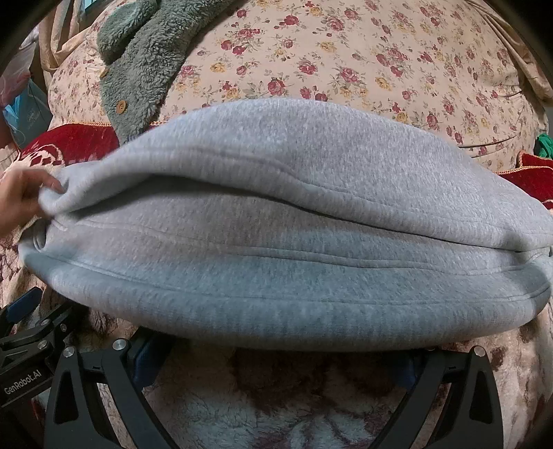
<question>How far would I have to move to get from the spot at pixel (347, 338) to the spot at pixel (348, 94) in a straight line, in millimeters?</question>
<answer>316 mm</answer>
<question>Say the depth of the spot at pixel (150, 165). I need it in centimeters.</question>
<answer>10.3 cm</answer>
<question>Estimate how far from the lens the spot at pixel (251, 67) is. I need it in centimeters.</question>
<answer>24.2 cm</answer>
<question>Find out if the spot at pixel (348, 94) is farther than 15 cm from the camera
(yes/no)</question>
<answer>Yes</answer>
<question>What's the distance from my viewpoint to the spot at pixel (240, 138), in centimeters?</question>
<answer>11.4 cm</answer>
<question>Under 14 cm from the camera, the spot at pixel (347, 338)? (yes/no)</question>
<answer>Yes</answer>
